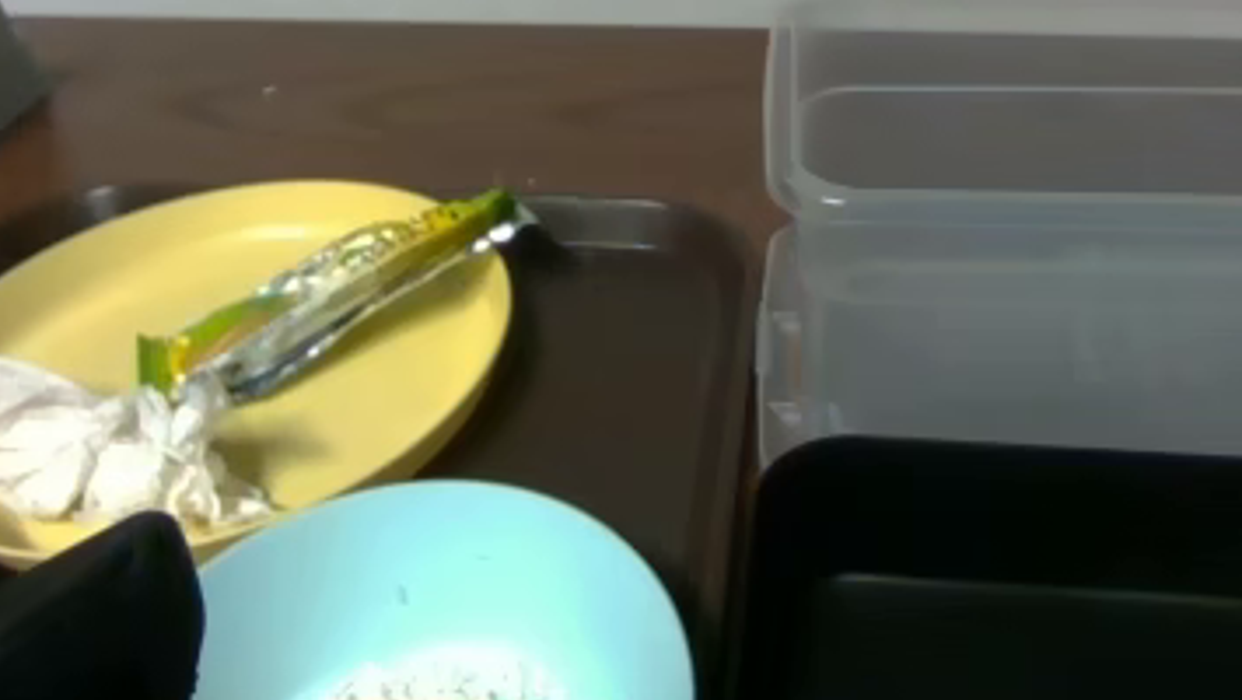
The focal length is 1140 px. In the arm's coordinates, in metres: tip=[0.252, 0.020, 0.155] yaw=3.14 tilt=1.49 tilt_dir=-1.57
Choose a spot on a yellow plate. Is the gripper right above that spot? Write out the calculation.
Yellow plate: at (362, 421)
Spot straight below the gripper: below the picture
Offset right in the picture ≈ -0.123 m
Offset up in the picture ≈ 0.203 m
Picture right, in the arm's axes = (cos(yaw), sin(yaw)) = (cos(3.14), sin(3.14)) = (-1.000, 0.002)
Picture up, in the arm's axes = (-sin(yaw), cos(yaw)) = (-0.002, -1.000)
Move = offset right × picture right + offset up × picture up = -0.123 × (-1.000, 0.002) + 0.203 × (-0.002, -1.000) = (0.123, -0.203) m
Target = tip + move = (0.252, 0.020) + (0.123, -0.203) = (0.375, -0.183) m
Length of the move = √(0.123² + (-0.203)²) = 0.237 m
Lined up (within 0.02 m)? 0.237 ≥ 0.02, so no
